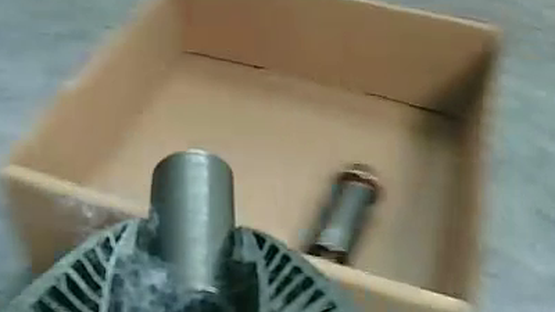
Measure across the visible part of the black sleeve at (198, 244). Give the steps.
Actual span ≈ 1.4 cm
Opposite edges: (156, 244), (232, 244)
Span in pixels = 232 − 156 = 76 px
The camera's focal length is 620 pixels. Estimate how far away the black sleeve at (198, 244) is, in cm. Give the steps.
Distance = focal length × actual span ÷ span in pixels = 620 × 1.4 ÷ 76 = 11.4 cm
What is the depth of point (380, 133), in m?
0.298
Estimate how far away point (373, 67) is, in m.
0.308
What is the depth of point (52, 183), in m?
0.205
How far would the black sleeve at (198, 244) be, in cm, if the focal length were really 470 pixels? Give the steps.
Distance = focal length × actual span ÷ span in pixels = 470 × 1.4 ÷ 76 = 8.7 cm
